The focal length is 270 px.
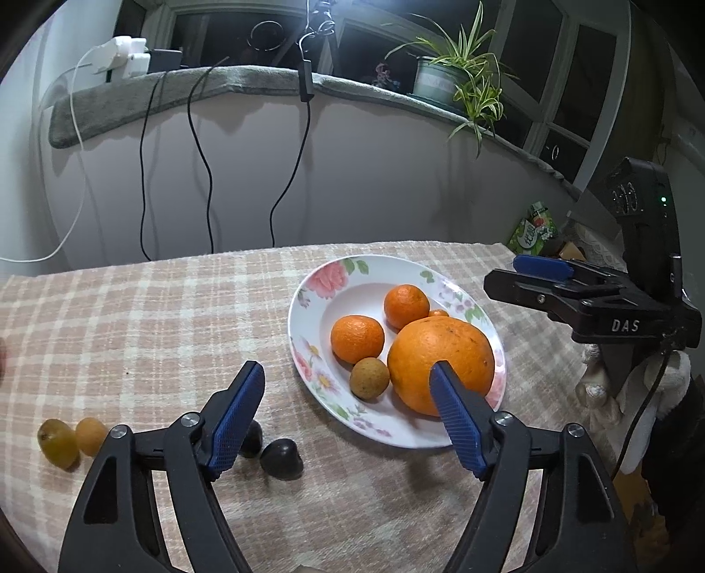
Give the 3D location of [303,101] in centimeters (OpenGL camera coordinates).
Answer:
(-6.0, 26.2, -30.1)

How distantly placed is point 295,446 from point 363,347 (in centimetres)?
7.8

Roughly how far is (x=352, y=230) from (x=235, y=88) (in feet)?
1.154

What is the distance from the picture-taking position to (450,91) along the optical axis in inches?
16.36

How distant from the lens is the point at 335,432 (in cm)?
16.1

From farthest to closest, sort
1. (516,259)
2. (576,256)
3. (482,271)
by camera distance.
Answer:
(576,256) → (482,271) → (516,259)

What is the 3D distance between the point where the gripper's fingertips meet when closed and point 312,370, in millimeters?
38

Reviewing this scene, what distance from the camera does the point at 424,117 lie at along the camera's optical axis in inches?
15.98

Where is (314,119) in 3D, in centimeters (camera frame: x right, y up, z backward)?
(-5.0, 26.8, -35.6)

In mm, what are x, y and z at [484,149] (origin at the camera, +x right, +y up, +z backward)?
(312, 326, -497)

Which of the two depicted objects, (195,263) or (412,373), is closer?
(412,373)

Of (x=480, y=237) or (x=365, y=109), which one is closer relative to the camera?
(x=365, y=109)

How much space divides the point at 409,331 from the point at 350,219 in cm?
39.0

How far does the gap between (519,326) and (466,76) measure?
48.4cm

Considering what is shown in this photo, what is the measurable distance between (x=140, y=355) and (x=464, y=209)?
27.28 inches

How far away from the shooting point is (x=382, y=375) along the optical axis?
0.536 feet

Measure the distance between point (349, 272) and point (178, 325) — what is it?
6.10 inches

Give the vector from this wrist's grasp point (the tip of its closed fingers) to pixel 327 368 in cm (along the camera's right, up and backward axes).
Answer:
(-1.3, -1.5, -4.3)

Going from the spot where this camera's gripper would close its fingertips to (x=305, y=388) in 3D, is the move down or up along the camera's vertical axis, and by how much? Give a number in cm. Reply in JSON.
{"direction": "down", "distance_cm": 3.2}

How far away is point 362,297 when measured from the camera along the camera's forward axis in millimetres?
240

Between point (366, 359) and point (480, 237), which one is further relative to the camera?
point (480, 237)

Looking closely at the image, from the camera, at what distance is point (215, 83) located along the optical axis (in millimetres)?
249

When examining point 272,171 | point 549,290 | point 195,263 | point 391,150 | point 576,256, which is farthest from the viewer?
point 576,256

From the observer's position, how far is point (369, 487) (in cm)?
13.5

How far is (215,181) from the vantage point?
0.366 metres

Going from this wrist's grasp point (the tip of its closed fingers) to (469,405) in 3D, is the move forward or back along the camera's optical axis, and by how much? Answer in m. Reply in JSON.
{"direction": "back", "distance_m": 0.049}

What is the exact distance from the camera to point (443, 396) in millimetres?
99
